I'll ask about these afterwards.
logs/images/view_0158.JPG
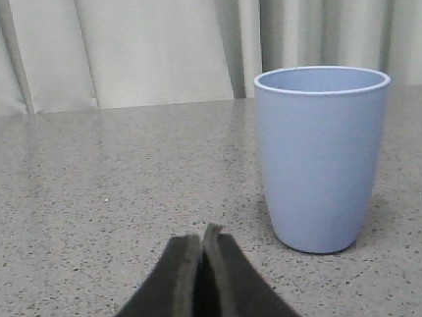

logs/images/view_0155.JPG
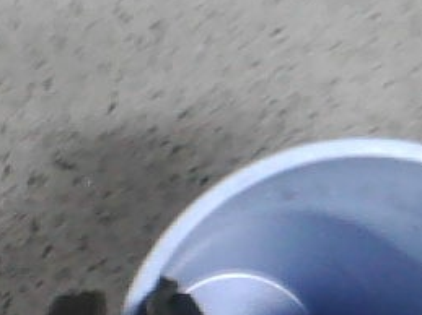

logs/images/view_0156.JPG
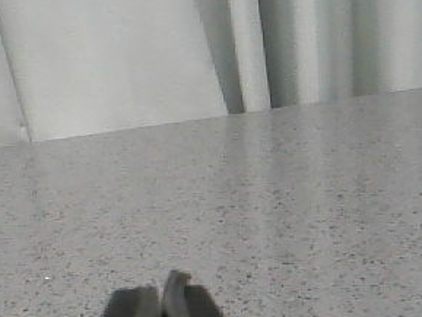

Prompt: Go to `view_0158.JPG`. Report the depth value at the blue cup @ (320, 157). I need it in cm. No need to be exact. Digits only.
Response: 27

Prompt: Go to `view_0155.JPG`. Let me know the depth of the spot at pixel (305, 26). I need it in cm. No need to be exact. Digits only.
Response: 26

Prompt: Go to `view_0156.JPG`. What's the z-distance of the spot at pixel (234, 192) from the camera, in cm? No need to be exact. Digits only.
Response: 49

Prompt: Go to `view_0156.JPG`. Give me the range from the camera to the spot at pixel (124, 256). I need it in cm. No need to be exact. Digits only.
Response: 41

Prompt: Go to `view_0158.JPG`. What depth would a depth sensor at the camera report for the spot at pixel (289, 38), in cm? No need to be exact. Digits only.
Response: 69

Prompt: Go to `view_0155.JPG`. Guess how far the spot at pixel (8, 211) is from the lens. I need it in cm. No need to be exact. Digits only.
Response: 22

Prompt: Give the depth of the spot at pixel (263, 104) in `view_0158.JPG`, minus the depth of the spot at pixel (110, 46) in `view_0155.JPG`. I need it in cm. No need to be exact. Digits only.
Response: 4

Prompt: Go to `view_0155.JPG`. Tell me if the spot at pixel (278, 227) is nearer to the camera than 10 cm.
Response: no

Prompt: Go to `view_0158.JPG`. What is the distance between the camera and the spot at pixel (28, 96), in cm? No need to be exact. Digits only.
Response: 66

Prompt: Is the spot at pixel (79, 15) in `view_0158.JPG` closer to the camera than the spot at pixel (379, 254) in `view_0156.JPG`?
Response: no

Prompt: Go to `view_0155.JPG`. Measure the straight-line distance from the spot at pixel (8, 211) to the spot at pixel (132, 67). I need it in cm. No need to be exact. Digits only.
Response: 6

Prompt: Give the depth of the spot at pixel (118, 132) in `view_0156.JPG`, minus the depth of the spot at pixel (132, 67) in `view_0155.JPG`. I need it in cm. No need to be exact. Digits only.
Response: 44

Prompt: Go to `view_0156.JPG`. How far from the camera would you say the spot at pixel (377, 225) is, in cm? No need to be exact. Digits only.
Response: 42

